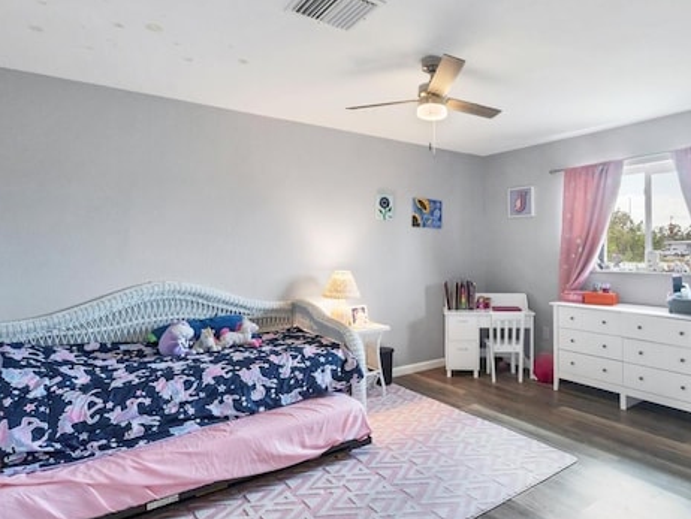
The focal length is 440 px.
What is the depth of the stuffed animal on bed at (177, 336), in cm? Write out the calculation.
Endpoints: (159, 338), (193, 338)
Physical size ≈ 23.0 cm
Size in pixels = 193 − 159 = 34 px
Distance = focal length × physical size ÷ size in pixels = 440 × 23.0 ÷ 34 = 297.6 cm
